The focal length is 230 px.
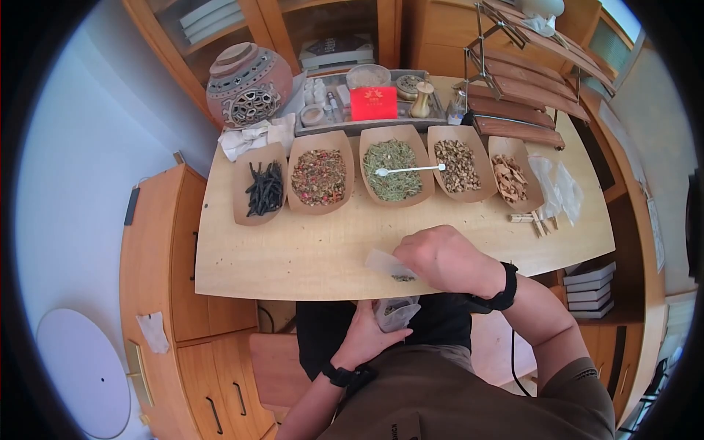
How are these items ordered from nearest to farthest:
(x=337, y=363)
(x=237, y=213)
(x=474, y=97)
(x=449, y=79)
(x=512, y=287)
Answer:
(x=512, y=287), (x=337, y=363), (x=237, y=213), (x=474, y=97), (x=449, y=79)

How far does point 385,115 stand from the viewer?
424mm

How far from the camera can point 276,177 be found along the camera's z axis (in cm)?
40.9

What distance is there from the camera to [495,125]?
1.300 feet

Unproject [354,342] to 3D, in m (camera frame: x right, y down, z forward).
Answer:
(-0.009, 0.197, 0.349)

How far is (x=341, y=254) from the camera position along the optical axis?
1.254ft

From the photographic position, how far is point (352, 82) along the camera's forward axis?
1.390ft

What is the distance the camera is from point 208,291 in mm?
373

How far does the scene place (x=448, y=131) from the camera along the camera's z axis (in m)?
0.41

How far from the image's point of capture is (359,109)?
41.4cm

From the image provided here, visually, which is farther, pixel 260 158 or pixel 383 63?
pixel 383 63

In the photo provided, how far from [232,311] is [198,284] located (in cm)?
49.9

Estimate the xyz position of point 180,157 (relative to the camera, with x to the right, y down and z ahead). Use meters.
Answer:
(-0.928, -0.355, 0.850)

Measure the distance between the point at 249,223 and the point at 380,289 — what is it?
0.868 feet

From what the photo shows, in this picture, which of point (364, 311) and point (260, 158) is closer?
point (364, 311)

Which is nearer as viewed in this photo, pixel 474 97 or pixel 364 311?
pixel 364 311

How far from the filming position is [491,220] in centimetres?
37.8

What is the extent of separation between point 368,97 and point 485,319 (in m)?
0.68

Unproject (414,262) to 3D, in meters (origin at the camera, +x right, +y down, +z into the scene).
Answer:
(0.068, 0.045, 0.275)

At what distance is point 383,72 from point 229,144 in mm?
387

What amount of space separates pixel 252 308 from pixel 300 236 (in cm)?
79.7

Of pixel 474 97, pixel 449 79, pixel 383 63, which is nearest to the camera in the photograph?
pixel 474 97

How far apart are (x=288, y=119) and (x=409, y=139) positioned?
25.5 cm
